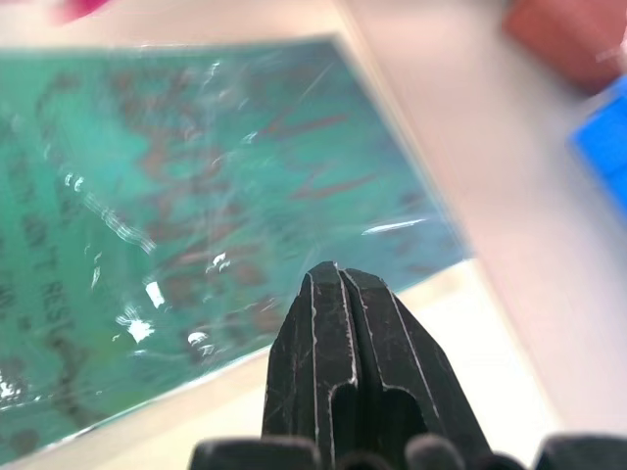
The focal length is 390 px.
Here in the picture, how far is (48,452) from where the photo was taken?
0.439 feet

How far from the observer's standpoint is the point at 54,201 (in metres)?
0.154

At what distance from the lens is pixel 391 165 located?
0.226 metres

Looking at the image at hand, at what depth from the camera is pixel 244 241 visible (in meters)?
0.175

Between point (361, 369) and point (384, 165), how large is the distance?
176 mm

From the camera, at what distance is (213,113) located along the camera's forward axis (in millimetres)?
196

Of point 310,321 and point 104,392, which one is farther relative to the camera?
point 104,392

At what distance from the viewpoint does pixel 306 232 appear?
187mm

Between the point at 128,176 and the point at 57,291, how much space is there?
0.055 meters

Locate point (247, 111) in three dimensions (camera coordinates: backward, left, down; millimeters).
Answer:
(-204, 33, -65)

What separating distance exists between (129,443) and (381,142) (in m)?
0.194

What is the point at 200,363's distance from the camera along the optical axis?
147 mm

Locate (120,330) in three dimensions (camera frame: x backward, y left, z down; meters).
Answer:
(-0.143, 0.070, 0.036)

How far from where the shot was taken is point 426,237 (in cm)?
21.3

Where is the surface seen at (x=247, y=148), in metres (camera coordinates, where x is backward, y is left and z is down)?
(-0.195, 0.031, -0.043)

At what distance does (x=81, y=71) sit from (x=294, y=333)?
0.584 feet

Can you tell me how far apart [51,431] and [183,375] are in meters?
0.043

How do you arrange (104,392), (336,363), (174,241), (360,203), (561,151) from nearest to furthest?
(336,363) < (104,392) < (174,241) < (360,203) < (561,151)

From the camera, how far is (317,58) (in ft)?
0.786

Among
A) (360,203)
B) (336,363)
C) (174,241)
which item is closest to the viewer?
(336,363)

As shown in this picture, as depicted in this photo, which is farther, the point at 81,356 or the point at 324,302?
the point at 81,356

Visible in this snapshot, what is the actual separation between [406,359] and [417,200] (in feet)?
0.562

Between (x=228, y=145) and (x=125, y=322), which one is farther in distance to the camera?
(x=228, y=145)
